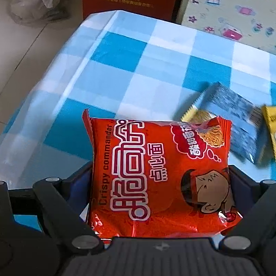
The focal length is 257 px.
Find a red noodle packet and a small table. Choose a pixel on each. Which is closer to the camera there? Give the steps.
Red noodle packet: pixel (160, 175), depth ≈ 12.3 cm
Small table: pixel (135, 51), depth ≈ 29.4 cm
Compare the depths: 12.3 < 29.4
Closer to the camera: red noodle packet
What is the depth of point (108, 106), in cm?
24.6
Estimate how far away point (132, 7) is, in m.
0.51
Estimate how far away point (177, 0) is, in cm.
50.0
